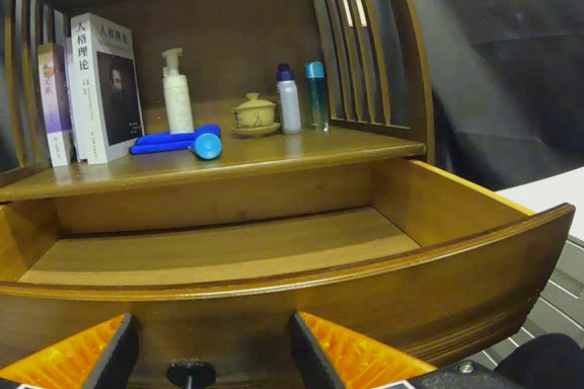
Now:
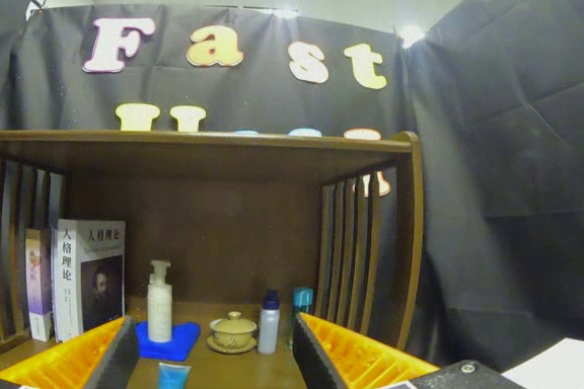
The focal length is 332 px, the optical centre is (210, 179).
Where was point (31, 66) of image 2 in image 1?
out of view
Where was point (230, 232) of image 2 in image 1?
[231, 33]
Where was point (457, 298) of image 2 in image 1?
[464, 122]
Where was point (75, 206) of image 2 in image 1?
hidden
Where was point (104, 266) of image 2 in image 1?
[118, 64]
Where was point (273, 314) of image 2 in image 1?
[290, 85]
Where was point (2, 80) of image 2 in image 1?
out of view
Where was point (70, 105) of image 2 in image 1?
out of view
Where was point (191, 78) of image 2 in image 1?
out of view
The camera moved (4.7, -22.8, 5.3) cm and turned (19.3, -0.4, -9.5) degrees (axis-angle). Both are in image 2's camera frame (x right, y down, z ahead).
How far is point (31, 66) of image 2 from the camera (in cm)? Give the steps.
In image 1: out of view, so can't triangulate
Depth by eye: about 111.8 cm
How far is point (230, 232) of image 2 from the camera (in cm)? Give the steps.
In image 1: (231, 33)
Lens distortion: too large to triangulate
Depth by eye: about 64.6 cm
